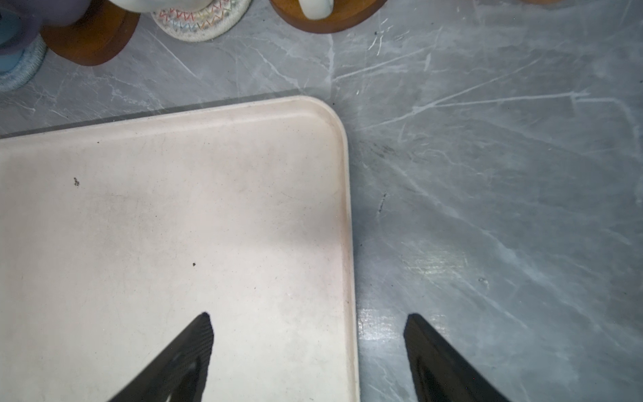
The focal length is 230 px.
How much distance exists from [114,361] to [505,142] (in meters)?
0.350

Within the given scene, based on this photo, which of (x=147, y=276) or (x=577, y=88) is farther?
(x=147, y=276)

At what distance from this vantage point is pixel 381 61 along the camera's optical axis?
0.161 metres

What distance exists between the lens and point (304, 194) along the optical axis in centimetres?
16.8

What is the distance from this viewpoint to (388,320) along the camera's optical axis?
0.165 metres

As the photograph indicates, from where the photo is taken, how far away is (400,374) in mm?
164

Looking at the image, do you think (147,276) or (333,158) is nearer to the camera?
(333,158)

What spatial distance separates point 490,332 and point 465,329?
0.014 metres

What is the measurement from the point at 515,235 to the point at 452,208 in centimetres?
4.0

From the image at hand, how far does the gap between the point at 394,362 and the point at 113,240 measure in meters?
0.249

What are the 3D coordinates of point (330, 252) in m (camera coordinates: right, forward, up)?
(0.006, 0.166, -0.034)

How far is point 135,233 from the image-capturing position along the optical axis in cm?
19.3

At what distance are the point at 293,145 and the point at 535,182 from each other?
0.520 ft

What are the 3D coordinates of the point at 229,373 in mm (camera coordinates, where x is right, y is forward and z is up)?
(-74, 182, -128)

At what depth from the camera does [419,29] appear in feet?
0.515

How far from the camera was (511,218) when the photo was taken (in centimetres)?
15.1

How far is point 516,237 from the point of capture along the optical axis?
151 millimetres

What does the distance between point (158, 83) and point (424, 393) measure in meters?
0.261

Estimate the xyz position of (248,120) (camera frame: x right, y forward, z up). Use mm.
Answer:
(-57, 174, 59)

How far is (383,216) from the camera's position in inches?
6.43

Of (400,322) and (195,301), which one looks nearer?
(400,322)
